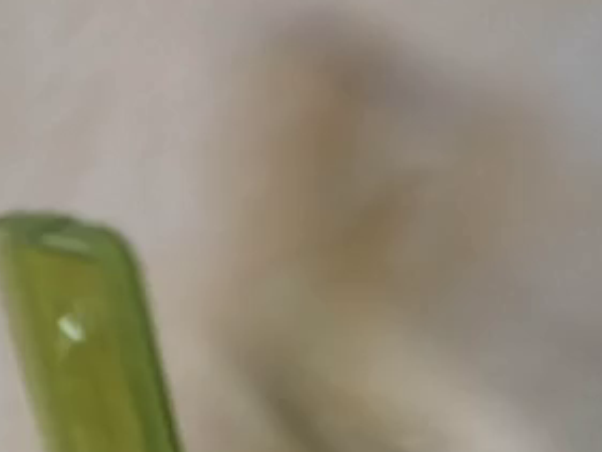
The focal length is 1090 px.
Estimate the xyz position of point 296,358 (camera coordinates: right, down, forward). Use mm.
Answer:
(-1, 18, 144)

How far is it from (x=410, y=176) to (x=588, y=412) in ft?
0.116

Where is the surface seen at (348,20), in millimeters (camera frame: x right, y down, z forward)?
(6, -26, 137)

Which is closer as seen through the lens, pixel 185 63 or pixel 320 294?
pixel 320 294

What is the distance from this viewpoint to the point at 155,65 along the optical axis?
0.170 metres

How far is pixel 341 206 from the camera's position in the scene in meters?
0.138

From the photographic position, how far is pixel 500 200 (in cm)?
11.9

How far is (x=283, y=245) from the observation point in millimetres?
146

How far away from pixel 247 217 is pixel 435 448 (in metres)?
0.044

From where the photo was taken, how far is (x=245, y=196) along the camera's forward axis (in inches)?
6.00

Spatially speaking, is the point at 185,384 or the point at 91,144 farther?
the point at 91,144

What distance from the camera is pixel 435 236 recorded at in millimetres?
126

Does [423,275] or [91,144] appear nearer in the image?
[423,275]

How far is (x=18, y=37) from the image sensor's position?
0.206 meters

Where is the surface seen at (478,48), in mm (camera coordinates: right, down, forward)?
(20, -20, 121)

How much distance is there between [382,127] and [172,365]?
5.6cm

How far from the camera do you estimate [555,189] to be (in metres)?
0.113

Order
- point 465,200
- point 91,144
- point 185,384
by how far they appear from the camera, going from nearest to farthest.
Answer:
point 465,200 < point 185,384 < point 91,144

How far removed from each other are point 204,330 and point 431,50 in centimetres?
5.7

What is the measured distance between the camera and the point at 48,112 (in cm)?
19.6

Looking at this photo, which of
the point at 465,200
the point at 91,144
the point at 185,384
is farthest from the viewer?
the point at 91,144

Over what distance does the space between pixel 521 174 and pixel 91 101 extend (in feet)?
0.301
